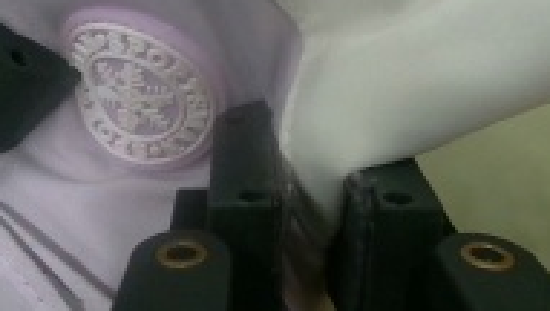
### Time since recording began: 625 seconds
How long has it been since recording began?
625 seconds

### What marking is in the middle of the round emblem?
It has a raised white design that looks like a snowflake.

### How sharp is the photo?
The photo is soft and a bit blurry, with little fine detail.

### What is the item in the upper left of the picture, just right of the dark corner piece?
A round raised badge

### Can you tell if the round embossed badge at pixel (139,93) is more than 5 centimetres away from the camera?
yes

